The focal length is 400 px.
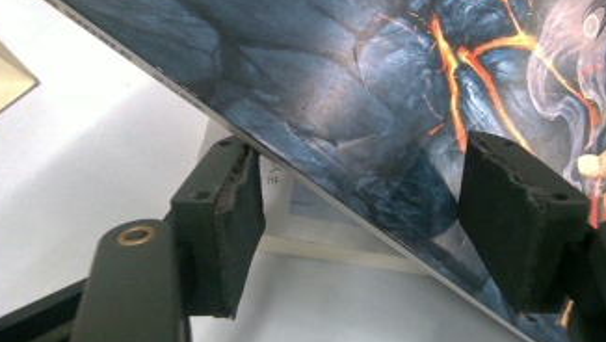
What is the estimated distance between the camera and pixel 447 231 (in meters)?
0.094

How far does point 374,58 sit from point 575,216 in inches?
2.02

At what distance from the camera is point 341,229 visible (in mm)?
131

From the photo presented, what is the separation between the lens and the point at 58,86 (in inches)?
6.14

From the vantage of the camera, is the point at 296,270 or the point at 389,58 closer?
the point at 389,58

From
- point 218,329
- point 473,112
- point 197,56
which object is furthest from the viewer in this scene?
point 218,329

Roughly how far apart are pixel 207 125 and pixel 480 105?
0.300ft

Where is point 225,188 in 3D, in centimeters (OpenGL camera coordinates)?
(-1.4, -0.3, -7.5)

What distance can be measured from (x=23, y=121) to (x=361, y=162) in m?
0.127

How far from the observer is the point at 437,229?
0.306ft

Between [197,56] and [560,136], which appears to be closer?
[197,56]

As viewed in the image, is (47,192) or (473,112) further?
(47,192)

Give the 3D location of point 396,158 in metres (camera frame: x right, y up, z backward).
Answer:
(0.021, 0.003, -0.090)

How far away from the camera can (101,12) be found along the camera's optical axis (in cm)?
8.0

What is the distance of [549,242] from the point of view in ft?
0.217

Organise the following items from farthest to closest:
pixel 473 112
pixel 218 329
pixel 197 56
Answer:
pixel 218 329 → pixel 473 112 → pixel 197 56

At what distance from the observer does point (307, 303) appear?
0.136 metres

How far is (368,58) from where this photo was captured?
0.293 feet

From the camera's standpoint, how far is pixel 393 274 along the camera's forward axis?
0.144m

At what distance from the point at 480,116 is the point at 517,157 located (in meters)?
0.022

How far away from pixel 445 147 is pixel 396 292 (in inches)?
2.66

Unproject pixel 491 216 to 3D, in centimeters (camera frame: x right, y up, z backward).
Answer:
(3.9, -0.9, -8.0)

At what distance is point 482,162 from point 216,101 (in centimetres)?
5.6
